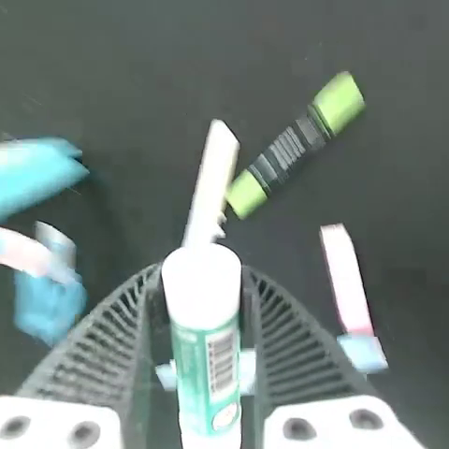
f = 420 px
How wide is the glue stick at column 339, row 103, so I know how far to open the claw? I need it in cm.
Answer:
2.7 centimeters wide.
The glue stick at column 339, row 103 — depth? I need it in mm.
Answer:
Its depth is about 317 millimeters.
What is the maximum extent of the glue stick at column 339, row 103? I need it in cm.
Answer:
Roughly 13.1 centimeters.
